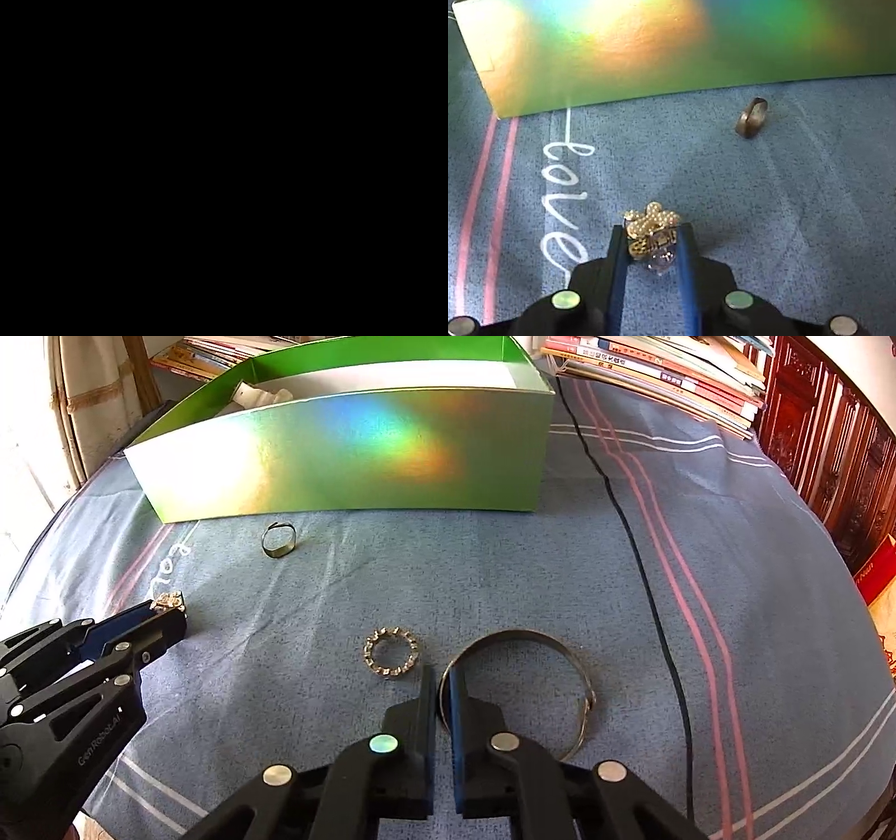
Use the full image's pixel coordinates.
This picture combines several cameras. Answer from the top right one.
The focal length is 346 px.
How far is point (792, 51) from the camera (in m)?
0.17
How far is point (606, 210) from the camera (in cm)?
14.2
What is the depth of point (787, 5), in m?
0.15
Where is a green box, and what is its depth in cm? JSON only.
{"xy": [695, 38], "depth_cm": 15.7}
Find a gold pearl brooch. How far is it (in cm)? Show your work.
Position in the image: (652, 226)
Edges: (644, 263), (654, 201)
Span in pixels = √((654 - 644)² + (263 - 201)²) = 63 px
Physical span ≈ 2.4 cm
Distance = focal length × physical span / span in pixels = 346 × 2.4 / 63 = 13.2 cm
